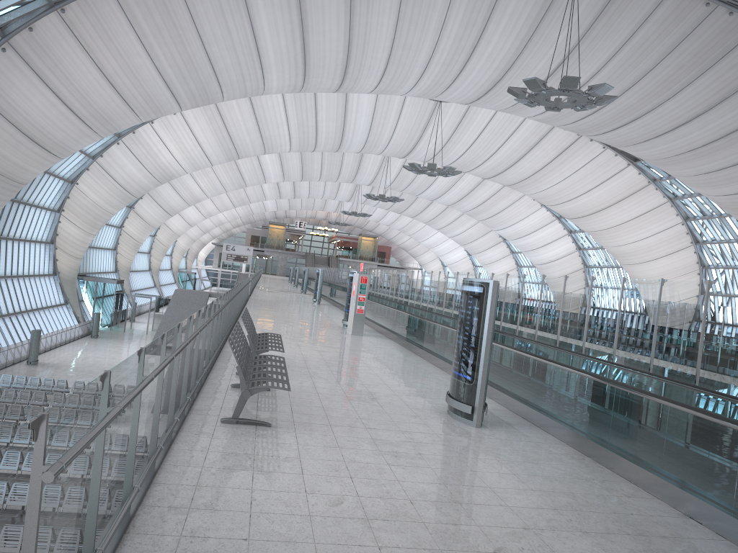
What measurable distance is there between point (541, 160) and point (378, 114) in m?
13.0

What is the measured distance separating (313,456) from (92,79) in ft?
83.2

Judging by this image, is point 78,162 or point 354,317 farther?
point 78,162

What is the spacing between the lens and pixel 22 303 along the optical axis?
127ft

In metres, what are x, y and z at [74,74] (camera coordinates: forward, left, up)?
(26.04, 11.99, 8.24)

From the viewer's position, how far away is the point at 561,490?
584 centimetres

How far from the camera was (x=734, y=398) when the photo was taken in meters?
6.97

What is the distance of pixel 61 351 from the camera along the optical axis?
127 feet

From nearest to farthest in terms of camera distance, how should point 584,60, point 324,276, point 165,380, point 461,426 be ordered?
point 165,380 < point 461,426 < point 584,60 < point 324,276

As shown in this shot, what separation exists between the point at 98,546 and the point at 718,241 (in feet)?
169

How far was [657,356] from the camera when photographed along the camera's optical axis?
8863 mm

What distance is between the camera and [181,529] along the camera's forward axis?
13.2 feet

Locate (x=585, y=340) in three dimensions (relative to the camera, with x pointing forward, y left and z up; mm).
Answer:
(10850, -3677, -1095)

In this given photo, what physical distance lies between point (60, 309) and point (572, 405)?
4441cm

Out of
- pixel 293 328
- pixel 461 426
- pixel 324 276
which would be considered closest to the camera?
pixel 461 426

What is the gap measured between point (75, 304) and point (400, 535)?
48563 mm

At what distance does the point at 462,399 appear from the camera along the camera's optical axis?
8.32 m

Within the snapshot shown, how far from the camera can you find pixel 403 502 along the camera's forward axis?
5.01 metres

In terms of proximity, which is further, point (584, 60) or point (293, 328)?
point (584, 60)

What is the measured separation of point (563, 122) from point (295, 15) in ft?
55.4

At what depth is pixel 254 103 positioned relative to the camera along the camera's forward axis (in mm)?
42858

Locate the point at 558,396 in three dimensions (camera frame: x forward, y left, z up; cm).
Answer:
(837, -248, -157)

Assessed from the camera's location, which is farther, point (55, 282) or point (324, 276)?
point (324, 276)
